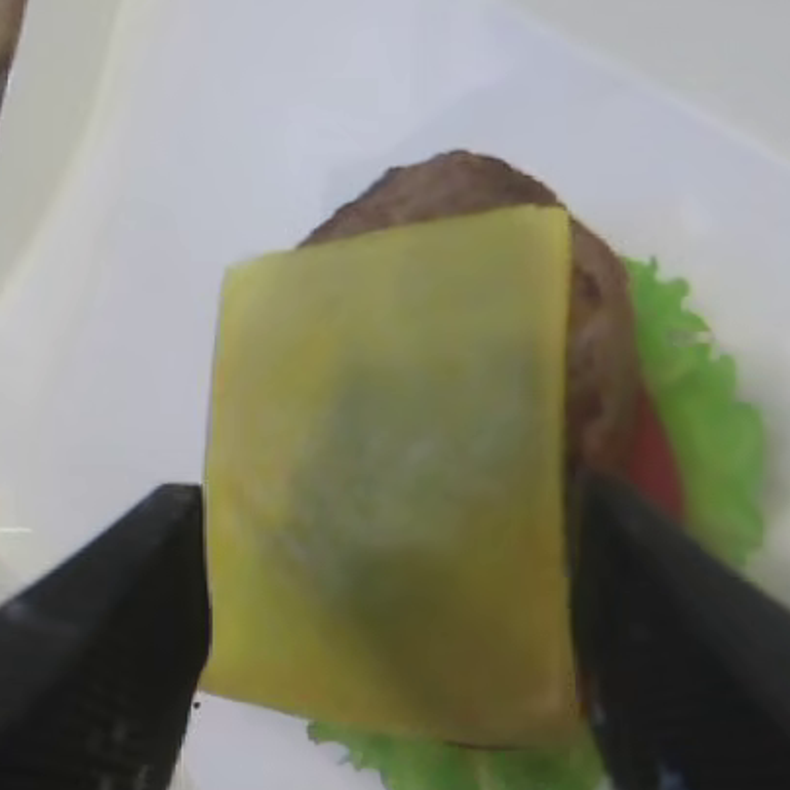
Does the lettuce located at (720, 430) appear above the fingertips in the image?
Yep.
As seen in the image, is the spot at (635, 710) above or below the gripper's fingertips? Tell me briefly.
In the image, the spot at (635, 710) is below the gripper's fingertips.
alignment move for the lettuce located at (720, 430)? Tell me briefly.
About 0.053 m to the right and 0.001 m up.
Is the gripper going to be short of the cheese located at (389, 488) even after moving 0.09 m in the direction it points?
nope
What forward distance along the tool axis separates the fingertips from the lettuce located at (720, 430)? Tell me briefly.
Close to 0.034 m.
